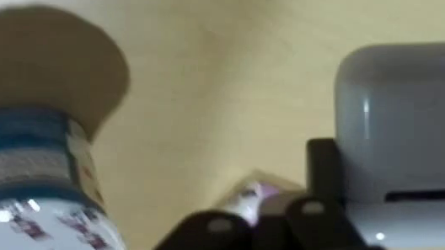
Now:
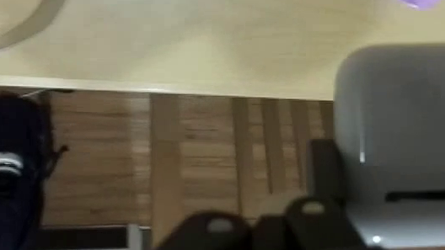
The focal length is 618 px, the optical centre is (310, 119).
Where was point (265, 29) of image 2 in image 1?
out of view
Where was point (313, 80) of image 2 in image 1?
out of view
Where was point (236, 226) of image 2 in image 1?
on the gripper
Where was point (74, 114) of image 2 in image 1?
out of view
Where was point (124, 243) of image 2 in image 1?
out of view
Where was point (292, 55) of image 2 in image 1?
out of view
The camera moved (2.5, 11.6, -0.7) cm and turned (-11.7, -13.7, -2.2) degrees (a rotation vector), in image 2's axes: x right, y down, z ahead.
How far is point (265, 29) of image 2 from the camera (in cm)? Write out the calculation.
Same point in image 1: out of view, so can't triangulate
Depth ~ 57.1 cm
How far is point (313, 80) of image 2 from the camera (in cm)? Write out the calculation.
Same point in image 1: out of view, so can't triangulate
Depth ~ 64.6 cm
